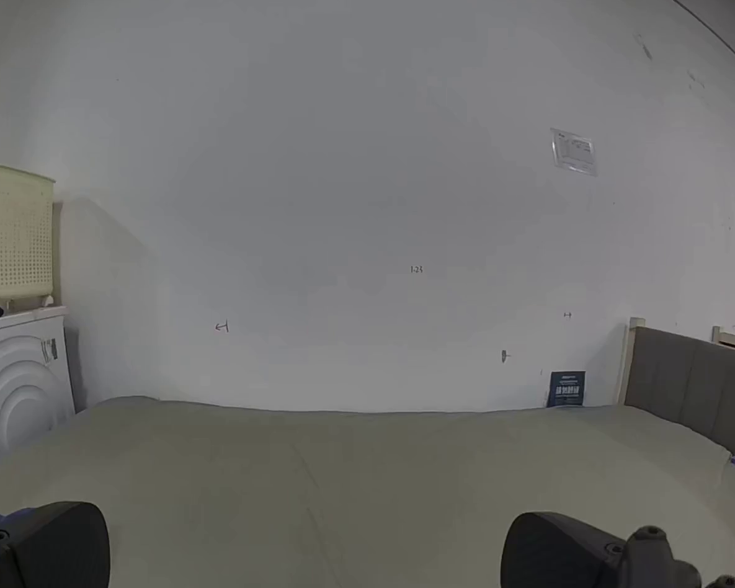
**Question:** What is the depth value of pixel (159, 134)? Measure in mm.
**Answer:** Approx. 1039 millimeters

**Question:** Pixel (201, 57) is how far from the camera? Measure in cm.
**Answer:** Approx. 103.8 centimeters

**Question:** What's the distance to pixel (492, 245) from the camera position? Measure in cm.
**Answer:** Approx. 117.0 centimeters

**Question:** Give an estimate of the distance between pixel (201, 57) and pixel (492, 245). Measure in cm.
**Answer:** Approx. 124.5 centimeters

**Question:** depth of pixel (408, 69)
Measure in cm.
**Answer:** Approx. 111.9 centimeters

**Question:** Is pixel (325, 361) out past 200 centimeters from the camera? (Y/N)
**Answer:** N

